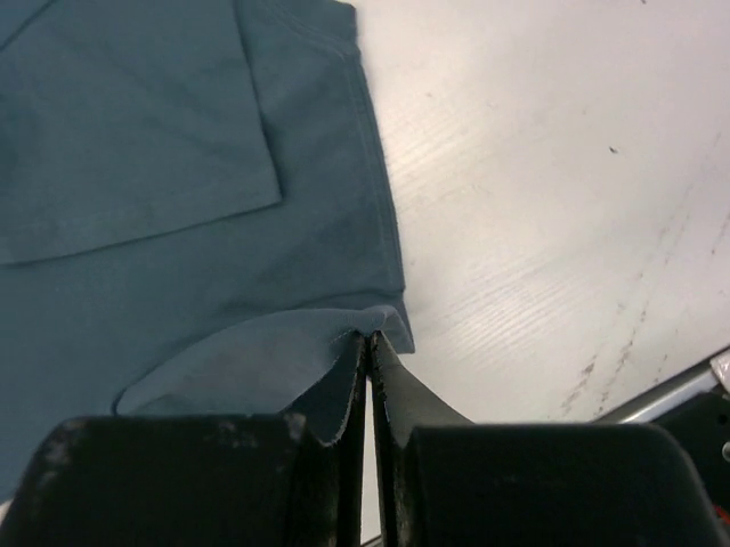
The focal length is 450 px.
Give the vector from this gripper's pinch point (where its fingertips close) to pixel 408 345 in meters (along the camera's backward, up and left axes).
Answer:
(-0.136, -0.023, -0.023)

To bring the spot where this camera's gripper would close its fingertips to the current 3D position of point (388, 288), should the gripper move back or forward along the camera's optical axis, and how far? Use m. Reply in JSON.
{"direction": "forward", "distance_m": 0.134}

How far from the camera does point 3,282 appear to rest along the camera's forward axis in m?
0.294

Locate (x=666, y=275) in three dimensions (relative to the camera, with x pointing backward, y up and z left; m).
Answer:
(-0.279, 0.003, -0.184)

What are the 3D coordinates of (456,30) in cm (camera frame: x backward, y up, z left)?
(-27.5, 15.5, -5.1)

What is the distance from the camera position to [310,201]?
0.922 feet

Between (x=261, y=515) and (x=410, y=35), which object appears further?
(x=410, y=35)

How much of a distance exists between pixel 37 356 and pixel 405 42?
0.317 metres

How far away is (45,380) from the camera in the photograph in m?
0.299

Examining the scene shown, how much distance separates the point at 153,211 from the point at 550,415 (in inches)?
11.28

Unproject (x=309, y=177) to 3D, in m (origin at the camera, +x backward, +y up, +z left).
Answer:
(-0.280, 0.065, 0.040)

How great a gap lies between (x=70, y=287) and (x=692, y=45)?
0.422 meters

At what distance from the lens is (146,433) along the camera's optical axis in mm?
34

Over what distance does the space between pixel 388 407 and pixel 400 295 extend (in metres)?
0.198

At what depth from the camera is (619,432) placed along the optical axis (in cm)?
3.4

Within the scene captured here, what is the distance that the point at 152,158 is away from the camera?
0.921ft

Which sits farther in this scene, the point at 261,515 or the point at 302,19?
the point at 302,19

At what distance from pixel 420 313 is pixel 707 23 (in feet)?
0.814

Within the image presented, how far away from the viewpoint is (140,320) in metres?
0.293

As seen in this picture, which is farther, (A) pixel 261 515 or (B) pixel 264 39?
(B) pixel 264 39

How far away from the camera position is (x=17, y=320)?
0.973 feet

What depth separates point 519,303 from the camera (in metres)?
0.284

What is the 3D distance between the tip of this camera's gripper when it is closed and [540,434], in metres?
0.117

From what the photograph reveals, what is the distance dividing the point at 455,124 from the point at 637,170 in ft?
0.381

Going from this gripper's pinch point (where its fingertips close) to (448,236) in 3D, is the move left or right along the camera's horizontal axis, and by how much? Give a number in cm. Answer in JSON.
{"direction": "right", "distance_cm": 4.8}
